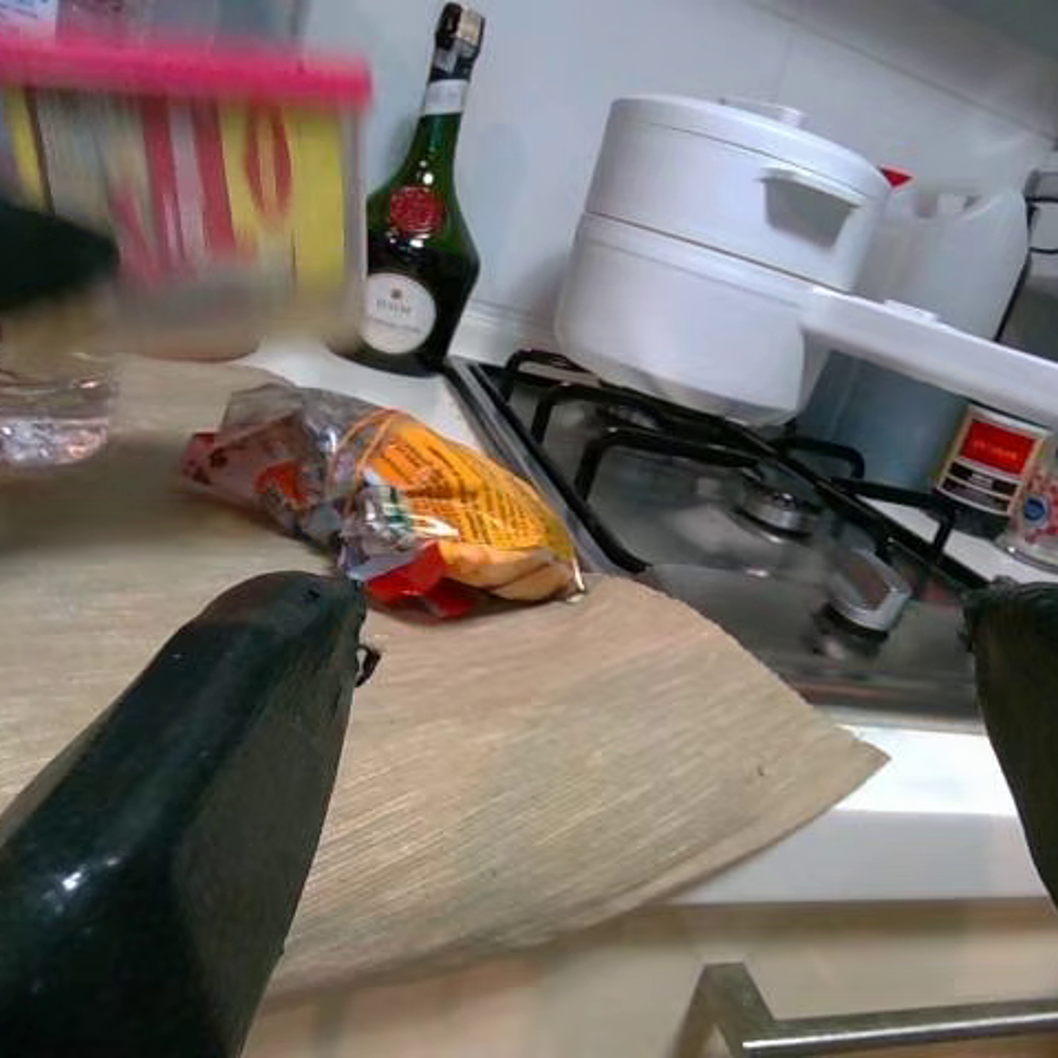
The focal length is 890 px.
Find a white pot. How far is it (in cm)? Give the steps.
Pixel: (726, 177)
Edges: (605, 135), (877, 219)
Size in pixels = √((877 − 605)² + (219 − 135)²) = 285 px
Actual size ≈ 17.9 cm
Distance from the camera = focal length × actual size / size in pixels = 890 × 17.9 / 285 = 55.9 cm
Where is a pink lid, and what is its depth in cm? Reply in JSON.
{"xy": [95, 65], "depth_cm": 18.9}
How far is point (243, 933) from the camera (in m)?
0.069
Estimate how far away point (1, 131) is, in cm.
18.7
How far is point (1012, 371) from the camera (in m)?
0.485
